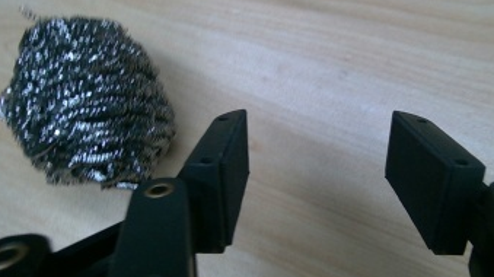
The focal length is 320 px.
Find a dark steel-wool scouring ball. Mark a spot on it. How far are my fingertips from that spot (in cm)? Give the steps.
Where the fingertips would meet: at (317, 142), depth ≈ 11.2 cm
Dark steel-wool scouring ball: at (85, 111), depth ≈ 10.3 cm
Forward = object depth - fingertip depth = 10.3 - 11.2 = -0.9 cm
Right of the fingertips ≈ -7.7 cm
Down from the fingertips ≈ -1.1 cm
Total distance = √(forward² + right² + down²) = √((-0.9)² + (-7.7)² + (-1.1)²) = 7.8 cm
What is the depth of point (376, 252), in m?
0.123
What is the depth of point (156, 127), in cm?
11.8
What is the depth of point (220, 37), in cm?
16.3
